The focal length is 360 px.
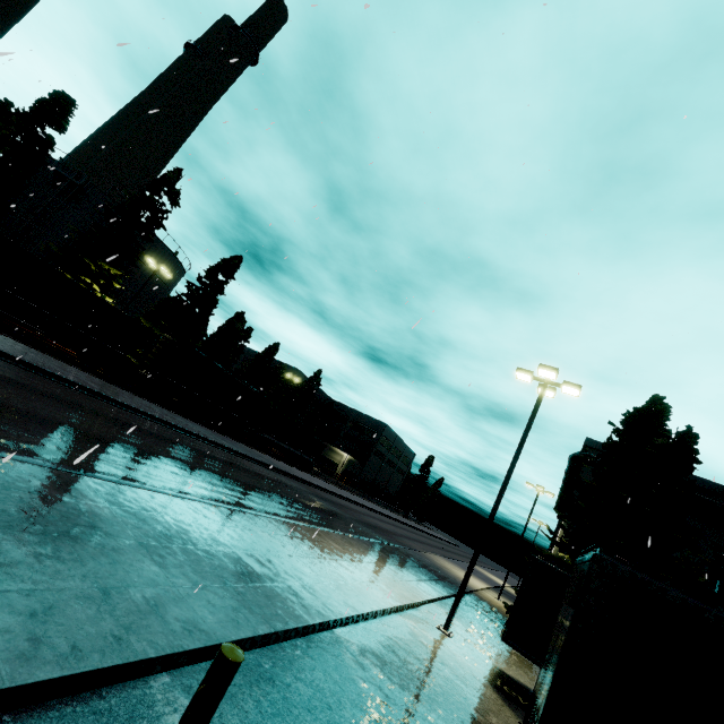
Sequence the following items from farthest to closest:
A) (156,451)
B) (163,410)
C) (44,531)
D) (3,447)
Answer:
(163,410) > (156,451) > (3,447) > (44,531)

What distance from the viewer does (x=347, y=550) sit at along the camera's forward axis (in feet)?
49.7

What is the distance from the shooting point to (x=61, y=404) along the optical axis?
13273 millimetres

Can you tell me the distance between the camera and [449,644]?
11.2 m

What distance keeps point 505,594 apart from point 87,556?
144ft

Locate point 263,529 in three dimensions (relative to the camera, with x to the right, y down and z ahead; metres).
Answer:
(-3.05, 5.18, 11.16)

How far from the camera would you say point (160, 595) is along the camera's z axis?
521 cm

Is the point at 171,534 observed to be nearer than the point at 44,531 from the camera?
No

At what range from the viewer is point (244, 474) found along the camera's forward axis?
67.9 feet

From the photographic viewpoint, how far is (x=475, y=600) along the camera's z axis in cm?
2283

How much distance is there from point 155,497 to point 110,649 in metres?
5.47

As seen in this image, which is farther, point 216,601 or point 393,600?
point 393,600

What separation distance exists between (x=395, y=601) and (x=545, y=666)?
7.77 metres

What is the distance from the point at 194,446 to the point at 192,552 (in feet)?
47.9

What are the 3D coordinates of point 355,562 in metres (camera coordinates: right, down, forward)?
(-0.24, 7.66, 13.80)

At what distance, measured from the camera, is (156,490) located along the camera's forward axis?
30.2ft

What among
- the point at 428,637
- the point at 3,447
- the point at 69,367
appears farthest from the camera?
the point at 69,367

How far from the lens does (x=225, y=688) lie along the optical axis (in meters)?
2.78

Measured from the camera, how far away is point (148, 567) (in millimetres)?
5738

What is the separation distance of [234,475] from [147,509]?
11.3 m

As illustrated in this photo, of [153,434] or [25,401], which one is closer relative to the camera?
[25,401]

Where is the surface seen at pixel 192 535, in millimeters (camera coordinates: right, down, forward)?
(-3665, 3763, 7844)

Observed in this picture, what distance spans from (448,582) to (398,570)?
25.3ft
